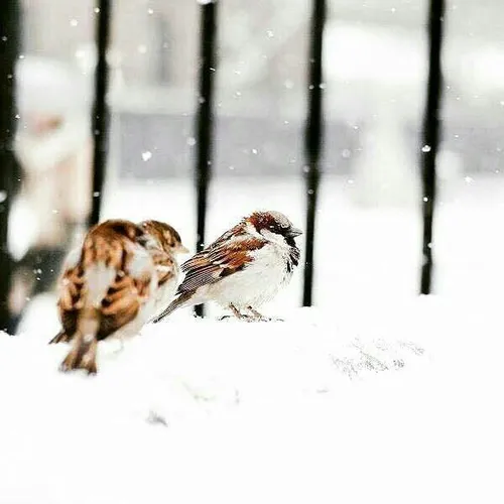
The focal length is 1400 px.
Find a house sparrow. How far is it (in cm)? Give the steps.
Location: (114, 284)
Endpoints: (61, 369), (160, 222)
Apparent span = sqrt((160 - 61)**2 + (369 - 222)**2) = 177 px
Real span ~ 12.5 cm
Depth = focal length * real span / apparent span = 1400 * 12.5 / 177 = 98.9 cm
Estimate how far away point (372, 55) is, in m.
1.35
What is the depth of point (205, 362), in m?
1.01
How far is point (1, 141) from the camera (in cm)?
120.3
